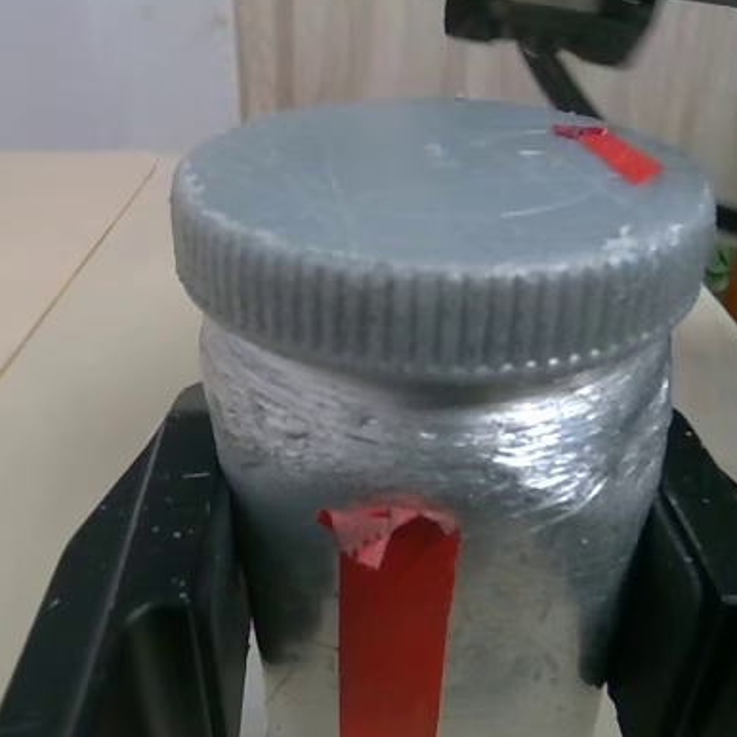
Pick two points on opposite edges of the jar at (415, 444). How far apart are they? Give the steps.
True size ≈ 3.9 cm
Edges: (218, 444), (663, 444)
Size in pixels = 663 - 218 = 445 px
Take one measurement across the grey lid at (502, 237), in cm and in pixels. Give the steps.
True size ≈ 4.2 cm
Edges: (174, 237), (711, 237)
Size in pixels = 711 - 174 = 537 px
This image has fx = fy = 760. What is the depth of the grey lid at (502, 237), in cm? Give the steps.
Distance from the camera = focal length * true size / size in pixels = 760 * 4.2 / 537 = 5.9 cm
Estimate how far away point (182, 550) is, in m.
0.062
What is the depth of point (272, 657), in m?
0.078
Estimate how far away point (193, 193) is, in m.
0.061
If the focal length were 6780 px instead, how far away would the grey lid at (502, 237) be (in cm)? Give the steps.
Distance from the camera = focal length * true size / size in pixels = 6780 * 4.2 / 537 = 53.0 cm
